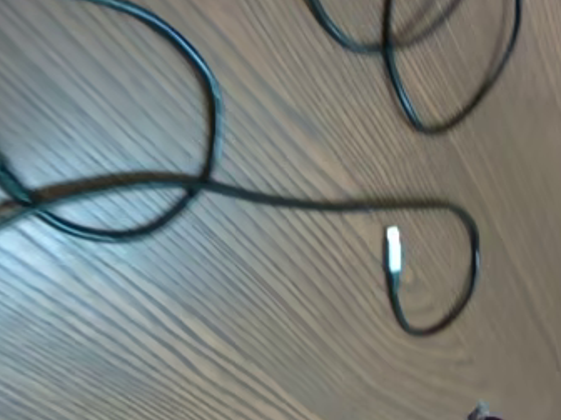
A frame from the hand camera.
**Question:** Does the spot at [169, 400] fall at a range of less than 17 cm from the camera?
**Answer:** no

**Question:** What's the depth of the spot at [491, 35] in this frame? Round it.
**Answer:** 40 cm

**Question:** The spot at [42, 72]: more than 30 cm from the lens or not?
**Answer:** no

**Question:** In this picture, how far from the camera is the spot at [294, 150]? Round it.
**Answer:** 30 cm

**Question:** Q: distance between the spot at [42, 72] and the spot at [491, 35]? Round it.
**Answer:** 31 cm

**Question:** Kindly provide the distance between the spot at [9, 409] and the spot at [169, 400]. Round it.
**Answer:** 8 cm

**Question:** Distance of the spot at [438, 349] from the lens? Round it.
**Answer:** 44 cm

